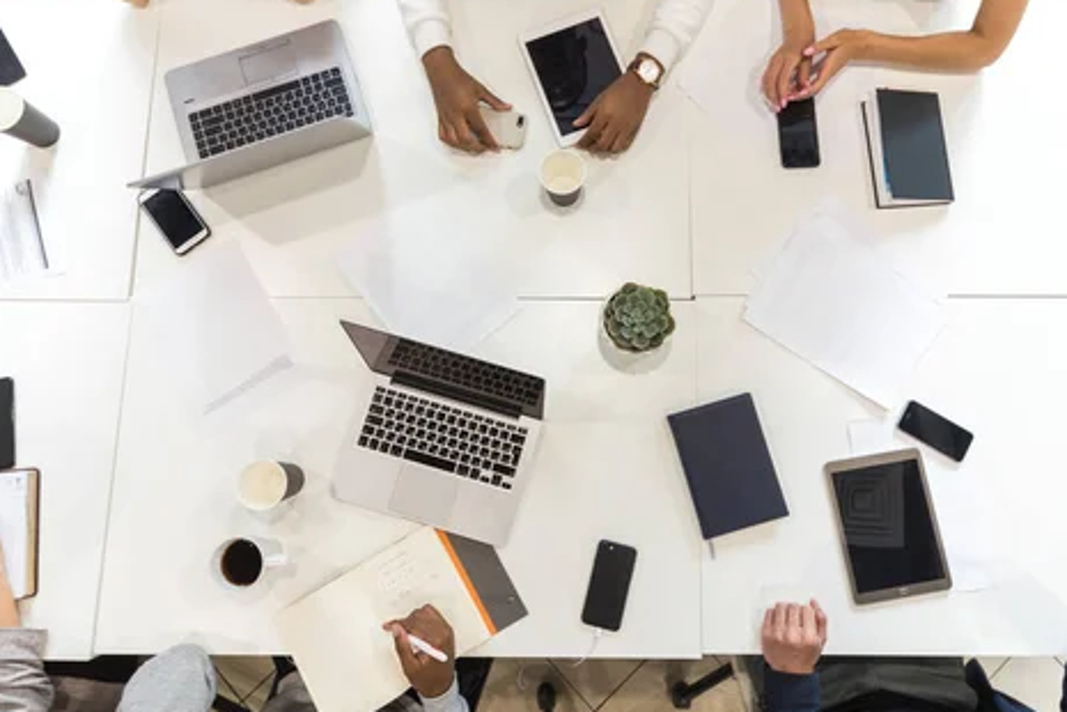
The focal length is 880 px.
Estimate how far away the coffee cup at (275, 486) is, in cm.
148.8
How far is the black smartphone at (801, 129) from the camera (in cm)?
166.5
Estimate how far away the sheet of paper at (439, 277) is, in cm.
161.8
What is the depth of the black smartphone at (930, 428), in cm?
153.8
